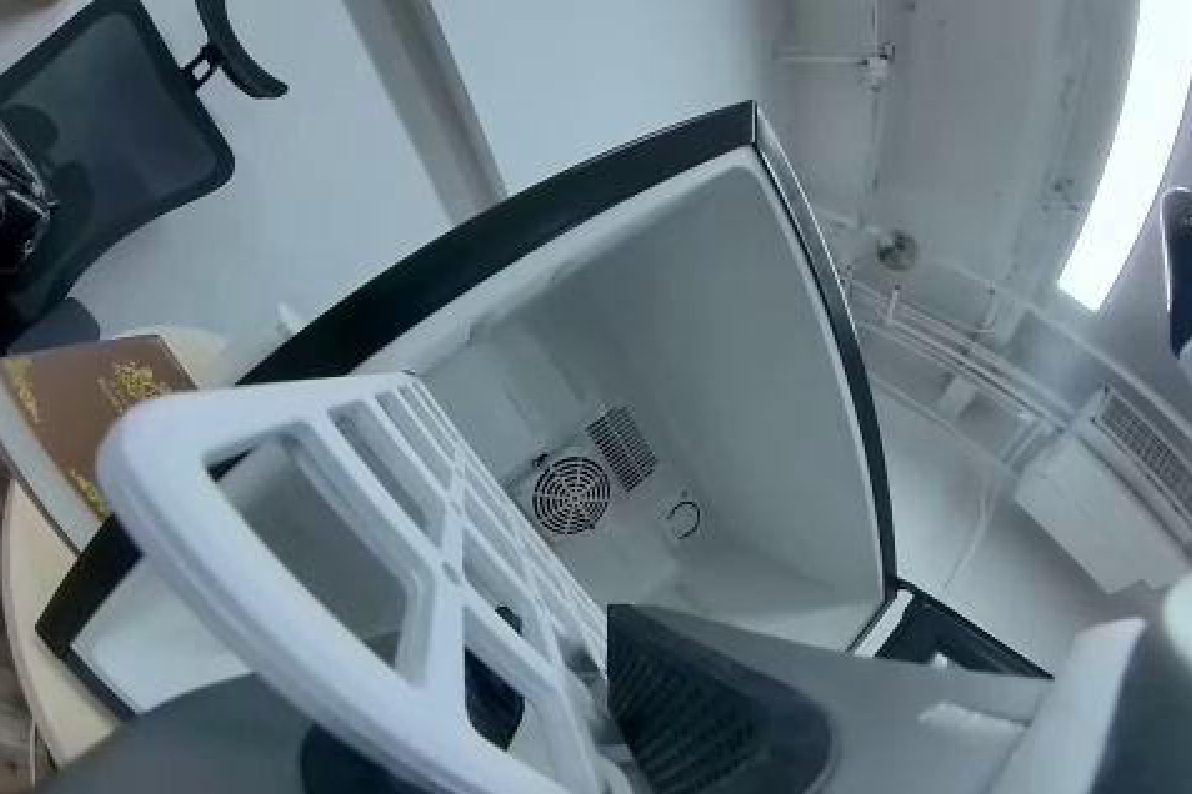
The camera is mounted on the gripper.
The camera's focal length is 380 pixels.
[request] Tell me if the small round fan grille would slide into a 1 in opening without touching the sides. True or false?
[reply] False.
